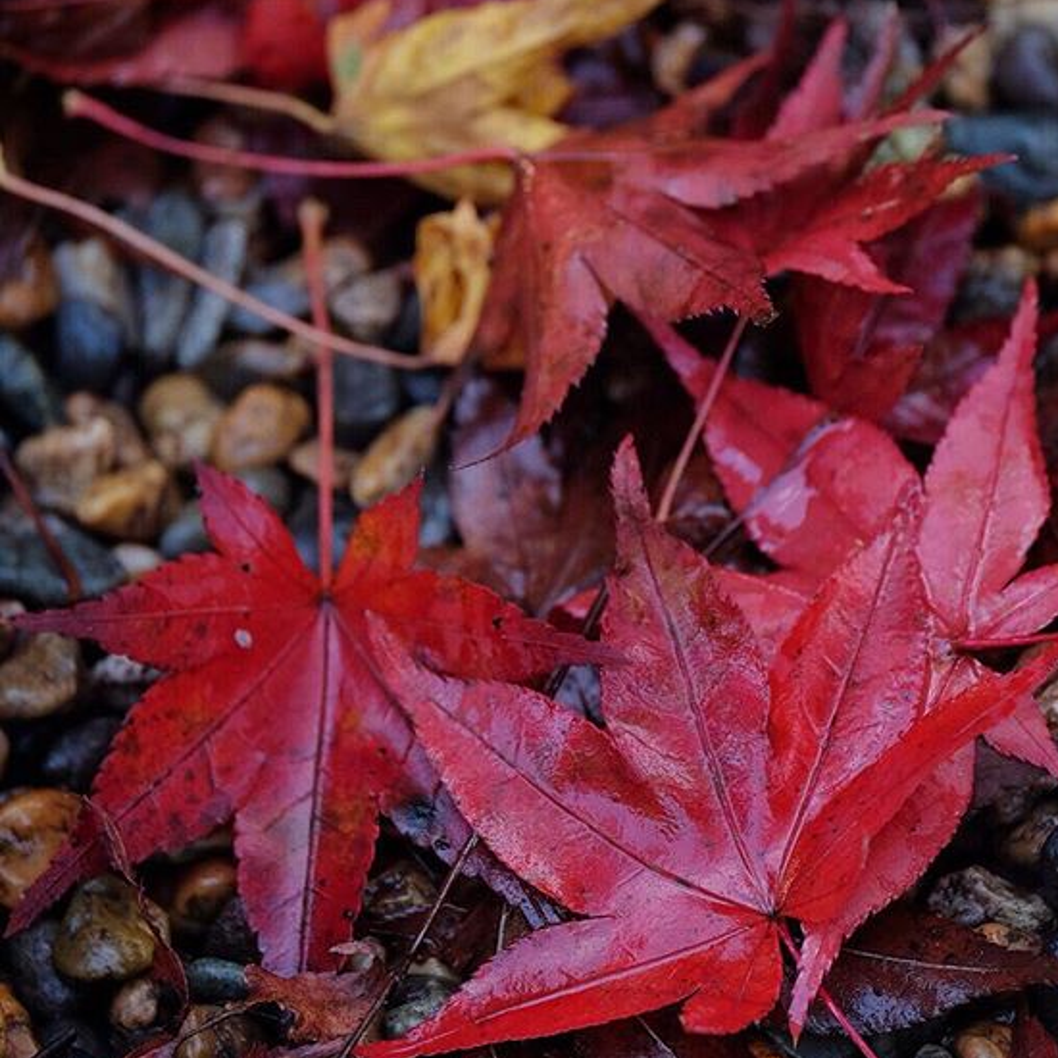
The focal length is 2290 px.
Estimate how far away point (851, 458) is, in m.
0.235
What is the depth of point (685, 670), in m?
0.212
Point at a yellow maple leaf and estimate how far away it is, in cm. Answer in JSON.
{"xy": [483, 68], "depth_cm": 26.0}
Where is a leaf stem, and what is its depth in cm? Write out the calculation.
Location: (276, 160)
Opposite edges: (64, 110), (514, 160)
Span in pixels = sqrt((514 - 64)^2 + (160 - 110)^2) = 453 px
Actual span: about 5.2 cm
Depth = focal length * actual span / span in pixels = 2290 * 5.2 / 453 = 26.3 cm
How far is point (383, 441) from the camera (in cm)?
26.6
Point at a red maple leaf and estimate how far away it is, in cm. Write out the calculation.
Location: (701, 791)
Opposite edges: (372, 1057), (920, 606)
Span in pixels = sqrt((920 - 372)^2 + (1057 - 606)^2) = 710 px
Actual span: about 6.5 cm
Depth = focal length * actual span / span in pixels = 2290 * 6.5 / 710 = 21.0 cm
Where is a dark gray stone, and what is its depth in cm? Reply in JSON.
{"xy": [1035, 156], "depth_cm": 27.8}
